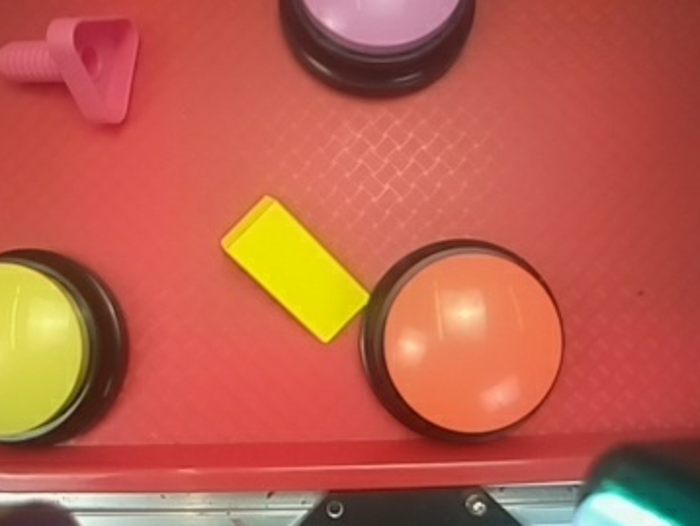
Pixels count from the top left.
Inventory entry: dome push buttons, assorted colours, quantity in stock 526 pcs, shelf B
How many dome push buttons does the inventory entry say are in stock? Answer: 526 pcs
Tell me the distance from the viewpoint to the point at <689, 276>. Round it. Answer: approx. 30cm
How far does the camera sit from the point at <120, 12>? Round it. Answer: approx. 31cm
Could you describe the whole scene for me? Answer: A red surface with a woven-looking texture holds three round, dome-topped buttons in orange, yellow-green and light purple, two of them cut off by the edges of the photo. A yellow block lies beside the orange button, and a pink toy bolt with a triangular head is in the upper left. Along the bottom there is a red rim with metal and dark parts beyond it.
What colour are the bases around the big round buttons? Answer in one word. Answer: Black
